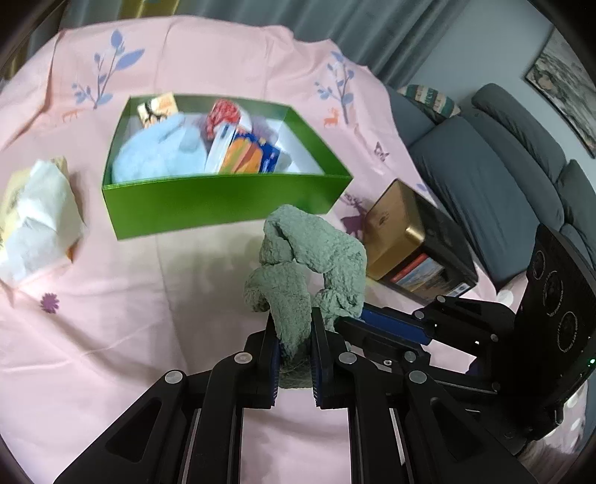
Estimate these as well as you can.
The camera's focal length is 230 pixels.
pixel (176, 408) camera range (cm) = 5.2
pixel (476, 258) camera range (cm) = 61.2
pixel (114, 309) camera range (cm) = 14.4
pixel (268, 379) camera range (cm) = 7.3
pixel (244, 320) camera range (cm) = 18.9
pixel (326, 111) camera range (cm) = 50.3
